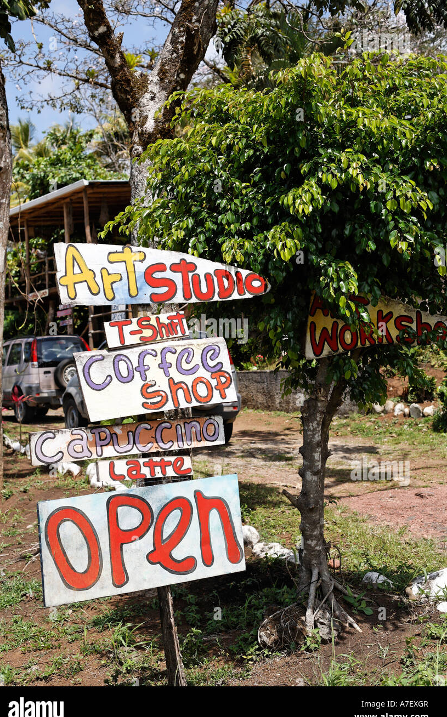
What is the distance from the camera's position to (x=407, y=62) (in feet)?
13.4

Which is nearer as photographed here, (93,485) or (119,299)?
(119,299)

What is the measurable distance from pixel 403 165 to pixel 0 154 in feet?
17.5

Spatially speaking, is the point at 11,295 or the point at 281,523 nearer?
the point at 281,523

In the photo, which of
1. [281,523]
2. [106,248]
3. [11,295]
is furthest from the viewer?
[11,295]

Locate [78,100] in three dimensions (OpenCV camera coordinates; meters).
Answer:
(-4.04, -7.20, 17.06)

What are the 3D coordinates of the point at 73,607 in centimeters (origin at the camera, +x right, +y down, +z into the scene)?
(-124, 205, 507)

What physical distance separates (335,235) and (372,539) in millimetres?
3314

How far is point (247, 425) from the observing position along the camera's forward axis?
1349 cm

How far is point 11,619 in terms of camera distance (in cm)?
486

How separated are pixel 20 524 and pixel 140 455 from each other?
3450 millimetres

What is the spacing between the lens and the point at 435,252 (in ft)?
12.0

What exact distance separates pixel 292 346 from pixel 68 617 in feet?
9.33

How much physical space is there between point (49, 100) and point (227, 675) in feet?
51.0

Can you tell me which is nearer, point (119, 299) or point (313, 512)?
point (119, 299)

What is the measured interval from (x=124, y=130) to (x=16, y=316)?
845 centimetres

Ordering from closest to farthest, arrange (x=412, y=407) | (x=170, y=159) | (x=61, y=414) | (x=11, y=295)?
1. (x=170, y=159)
2. (x=412, y=407)
3. (x=61, y=414)
4. (x=11, y=295)

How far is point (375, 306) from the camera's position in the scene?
4175mm

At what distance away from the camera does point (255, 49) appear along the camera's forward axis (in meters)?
13.5

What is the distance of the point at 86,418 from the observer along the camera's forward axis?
1064 cm

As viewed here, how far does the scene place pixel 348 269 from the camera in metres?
3.60

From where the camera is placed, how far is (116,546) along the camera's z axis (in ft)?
10.9

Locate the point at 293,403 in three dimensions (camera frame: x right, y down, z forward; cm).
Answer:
(162, 103, 1418)
